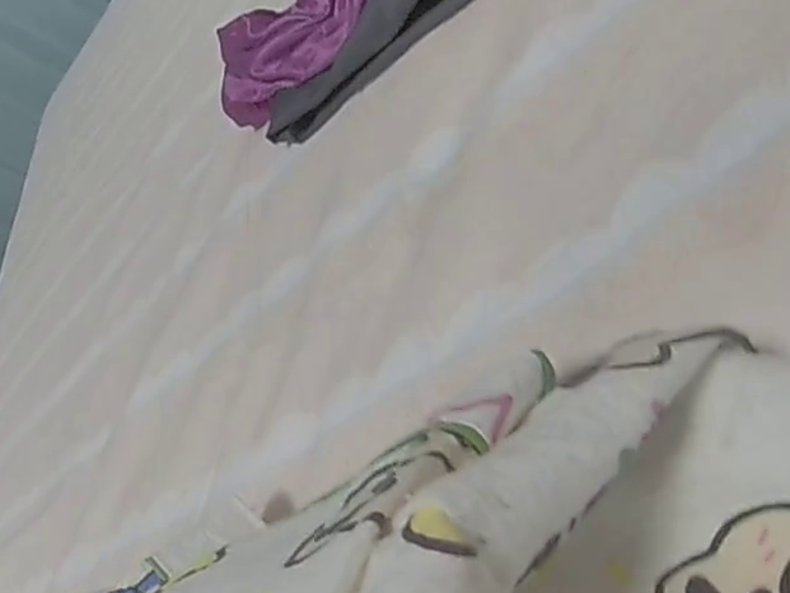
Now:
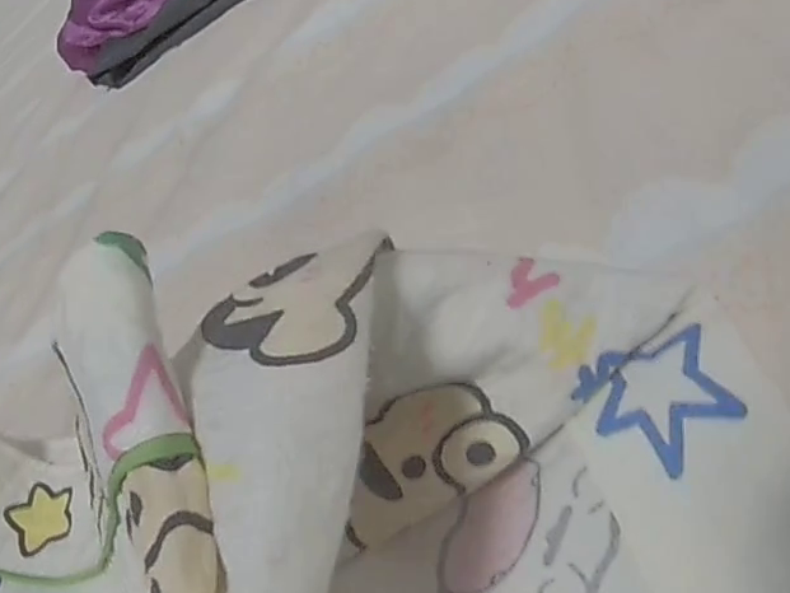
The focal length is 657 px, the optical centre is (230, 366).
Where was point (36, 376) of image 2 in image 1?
[289, 482]
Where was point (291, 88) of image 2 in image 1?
[530, 142]
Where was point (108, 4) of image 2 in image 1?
[271, 53]
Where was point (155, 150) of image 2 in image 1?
[373, 221]
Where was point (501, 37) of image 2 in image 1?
[787, 74]
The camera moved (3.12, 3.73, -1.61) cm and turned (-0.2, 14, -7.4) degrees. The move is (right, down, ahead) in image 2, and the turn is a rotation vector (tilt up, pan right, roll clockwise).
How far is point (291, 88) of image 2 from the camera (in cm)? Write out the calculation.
Match in image 1: (530, 142)
Lens distortion: too large to triangulate
Depth ≈ 22.0 cm
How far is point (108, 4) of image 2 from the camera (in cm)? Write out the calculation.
Match in image 1: (271, 53)
Lens distortion: too large to triangulate
Depth ≈ 33.4 cm
